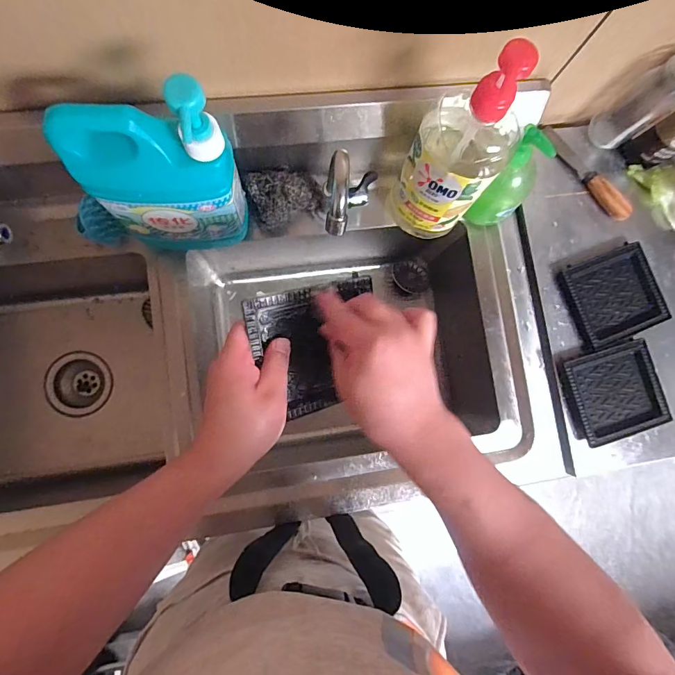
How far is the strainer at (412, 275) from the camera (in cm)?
78.7
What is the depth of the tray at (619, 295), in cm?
60.4
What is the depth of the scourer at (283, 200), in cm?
54.4
